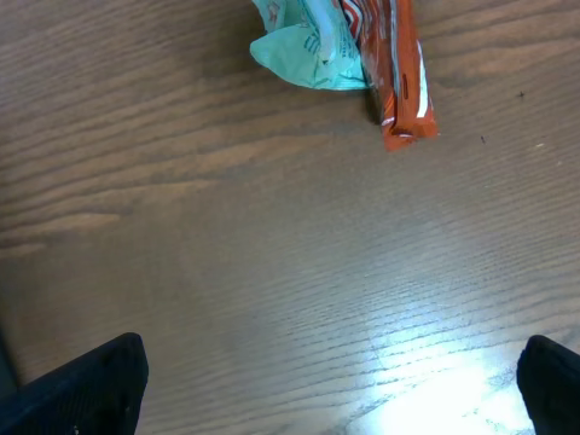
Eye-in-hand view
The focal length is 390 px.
- point (566, 383) depth value: 7 cm.
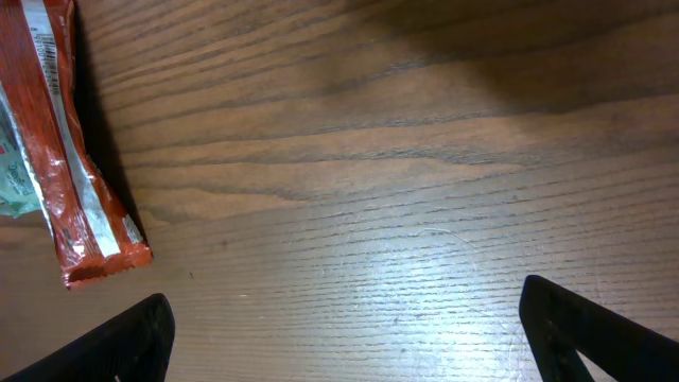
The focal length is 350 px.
- point (117, 141) depth value: 21 cm.
